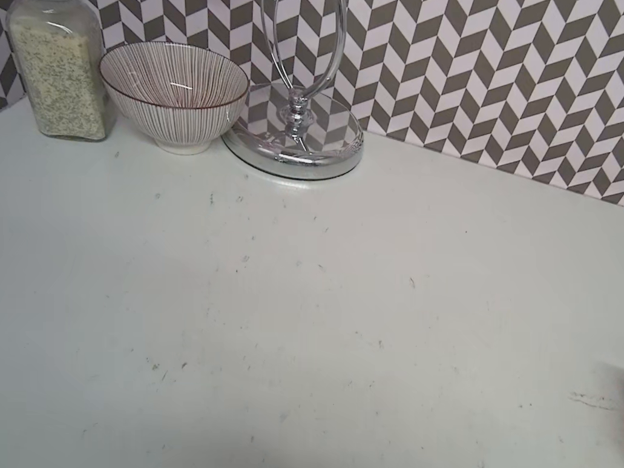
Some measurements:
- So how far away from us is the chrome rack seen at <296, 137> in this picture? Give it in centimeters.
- about 40.8 centimeters
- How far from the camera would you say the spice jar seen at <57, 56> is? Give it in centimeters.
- about 34.2 centimeters
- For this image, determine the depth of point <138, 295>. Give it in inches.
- about 11.0 inches
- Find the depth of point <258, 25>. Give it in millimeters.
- about 480 millimeters
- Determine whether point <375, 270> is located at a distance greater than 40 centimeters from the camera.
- no
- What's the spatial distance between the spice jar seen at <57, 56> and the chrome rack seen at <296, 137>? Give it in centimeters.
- about 19.4 centimeters
